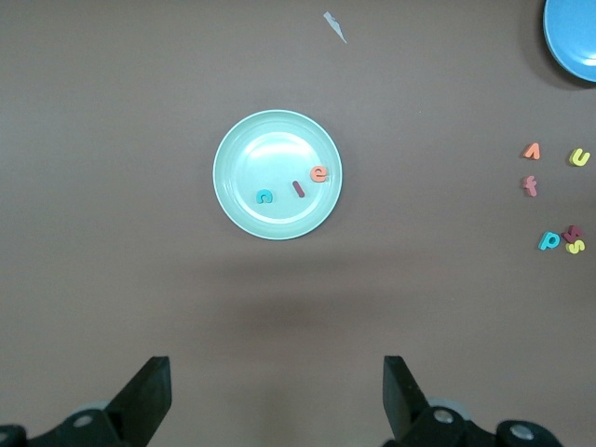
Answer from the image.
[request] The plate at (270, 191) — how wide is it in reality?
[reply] ~0.20 m
